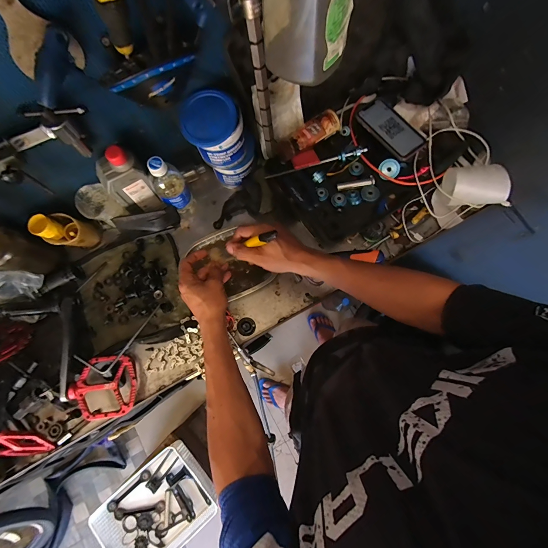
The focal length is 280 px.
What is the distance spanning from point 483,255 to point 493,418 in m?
0.695

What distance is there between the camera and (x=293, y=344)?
4.876 feet

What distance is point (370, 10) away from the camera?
0.527 meters

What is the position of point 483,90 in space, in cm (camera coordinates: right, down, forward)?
(41.6, -36.5, 56.0)

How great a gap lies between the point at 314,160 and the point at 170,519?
1157 mm

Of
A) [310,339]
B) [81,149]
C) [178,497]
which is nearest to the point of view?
[81,149]

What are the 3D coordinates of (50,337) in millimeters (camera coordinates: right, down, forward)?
(-475, 134, 591)

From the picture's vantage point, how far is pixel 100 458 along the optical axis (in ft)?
4.206

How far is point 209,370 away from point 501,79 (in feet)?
2.387

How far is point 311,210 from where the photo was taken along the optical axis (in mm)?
595

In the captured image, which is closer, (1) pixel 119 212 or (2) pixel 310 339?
(1) pixel 119 212

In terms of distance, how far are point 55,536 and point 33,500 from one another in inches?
7.56

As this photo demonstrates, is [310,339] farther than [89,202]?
Yes

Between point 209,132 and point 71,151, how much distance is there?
23.3cm

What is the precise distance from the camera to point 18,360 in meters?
0.562

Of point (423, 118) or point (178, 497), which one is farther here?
point (178, 497)

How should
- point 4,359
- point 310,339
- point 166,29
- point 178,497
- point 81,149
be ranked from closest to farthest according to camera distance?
point 166,29
point 81,149
point 4,359
point 178,497
point 310,339

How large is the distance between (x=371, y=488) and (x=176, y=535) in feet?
3.438

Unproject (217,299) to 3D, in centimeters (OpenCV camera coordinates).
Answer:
(-9.5, 4.2, 46.8)

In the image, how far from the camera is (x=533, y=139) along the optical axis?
54.2 centimetres

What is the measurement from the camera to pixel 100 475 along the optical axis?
1289 millimetres

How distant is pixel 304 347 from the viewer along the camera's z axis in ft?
4.896

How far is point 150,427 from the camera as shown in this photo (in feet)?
4.420
